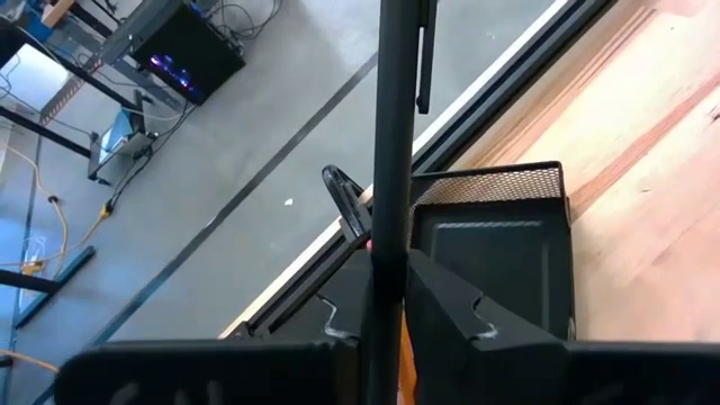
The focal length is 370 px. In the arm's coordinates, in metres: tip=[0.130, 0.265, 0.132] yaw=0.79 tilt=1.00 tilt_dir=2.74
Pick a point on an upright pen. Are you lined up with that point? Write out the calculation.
Upright pen: pixel (396, 135)
Going straight down, the gripper lands at: (396, 269)
Offset right in the picture ≈ 0.016 m
Offset up in the picture ≈ 0.021 m
Picture right, in the arm's axes = (cos(yaw), sin(yaw)) = (cos(0.79), sin(0.79)) = (0.704, 0.710)
Picture up, in the arm's axes = (-sin(yaw), cos(yaw)) = (-0.710, 0.704)
Move = offset right · picture right + offset up · picture up = 0.016 · (0.704, 0.710) + 0.021 · (-0.710, 0.704) = (-0.004, 0.026) m
Target = tip + move = (0.130, 0.265) + (-0.004, 0.026) = (0.126, 0.291) m
Length of the move = √((-0.004)² + 0.026²) = 0.026 m
Lined up (within 0.02 m)? 0.026 ≥ 0.02, so no
